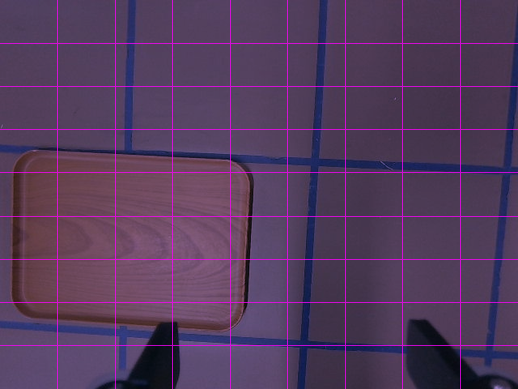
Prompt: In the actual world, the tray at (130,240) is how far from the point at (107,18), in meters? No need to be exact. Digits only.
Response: 0.29

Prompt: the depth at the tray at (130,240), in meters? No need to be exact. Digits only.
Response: 0.50

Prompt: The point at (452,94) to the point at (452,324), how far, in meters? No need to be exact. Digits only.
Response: 0.30

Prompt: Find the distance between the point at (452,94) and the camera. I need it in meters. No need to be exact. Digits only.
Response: 0.48

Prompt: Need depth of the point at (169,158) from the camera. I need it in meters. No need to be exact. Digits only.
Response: 0.49

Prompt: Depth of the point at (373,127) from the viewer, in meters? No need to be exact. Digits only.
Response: 0.48

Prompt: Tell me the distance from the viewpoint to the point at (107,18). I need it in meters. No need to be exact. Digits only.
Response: 0.48

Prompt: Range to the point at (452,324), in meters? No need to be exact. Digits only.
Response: 0.49

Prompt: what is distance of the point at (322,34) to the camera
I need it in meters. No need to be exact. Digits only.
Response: 0.48

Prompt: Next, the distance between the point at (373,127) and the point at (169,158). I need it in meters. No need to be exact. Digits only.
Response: 0.27

